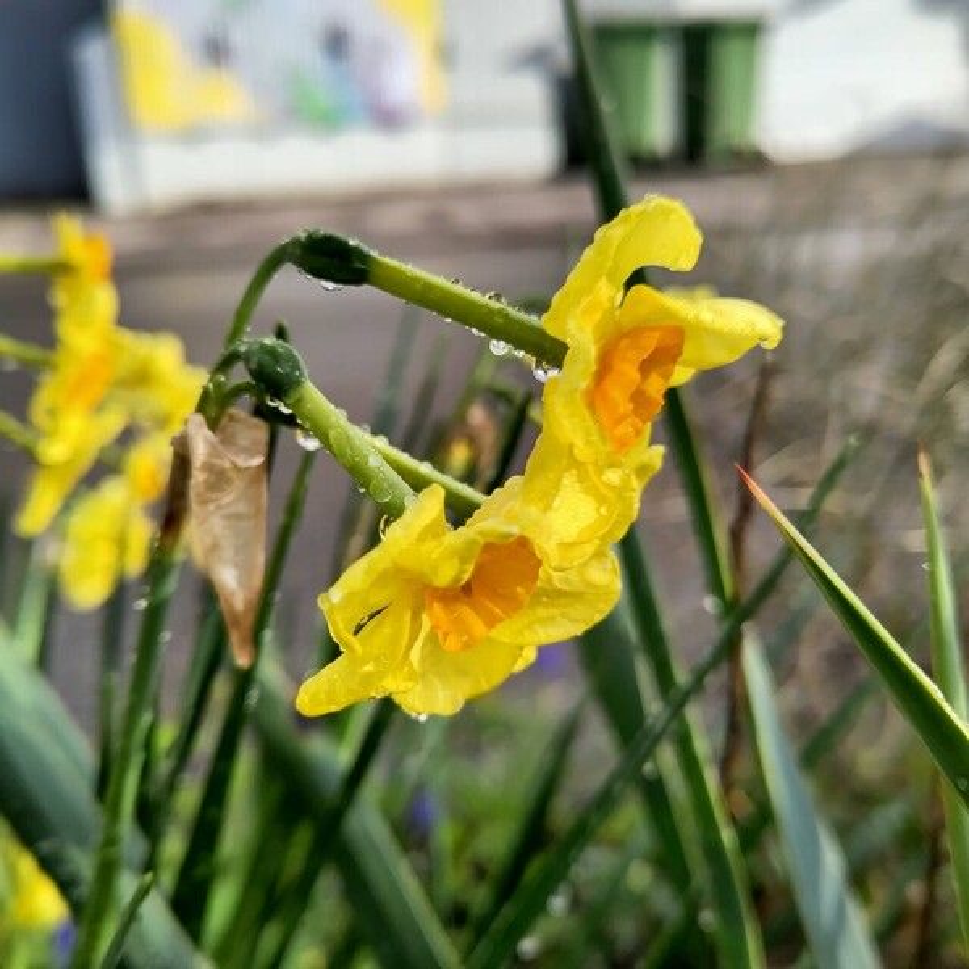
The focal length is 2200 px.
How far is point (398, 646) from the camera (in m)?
0.232
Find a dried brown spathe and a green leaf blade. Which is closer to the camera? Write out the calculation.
Dried brown spathe: at (231, 515), depth ~ 26.7 cm
Green leaf blade: at (805, 838), depth ~ 32.6 cm
Compare the depths: 26.7 < 32.6
Answer: dried brown spathe
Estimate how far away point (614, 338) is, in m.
0.239
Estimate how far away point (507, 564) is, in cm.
23.4
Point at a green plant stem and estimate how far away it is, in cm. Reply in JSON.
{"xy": [234, 724], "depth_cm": 31.8}
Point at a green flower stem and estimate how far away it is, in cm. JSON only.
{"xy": [126, 756], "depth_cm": 27.5}
